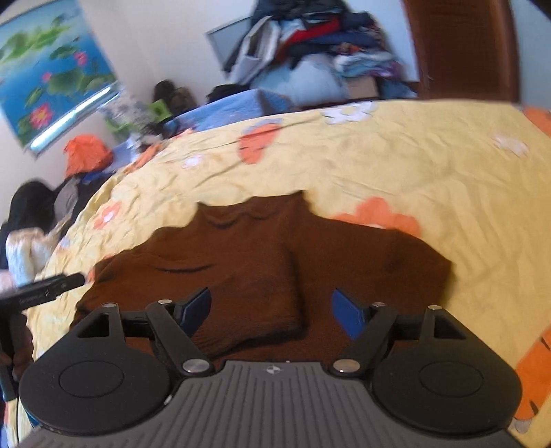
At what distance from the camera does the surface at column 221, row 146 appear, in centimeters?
52.9 cm.
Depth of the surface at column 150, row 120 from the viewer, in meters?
2.125 m.
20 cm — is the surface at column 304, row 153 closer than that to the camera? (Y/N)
N.
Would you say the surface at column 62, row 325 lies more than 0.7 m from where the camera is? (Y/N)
N.
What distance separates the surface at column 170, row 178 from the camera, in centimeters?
50.9 cm.
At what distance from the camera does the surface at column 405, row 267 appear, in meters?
0.183 m.
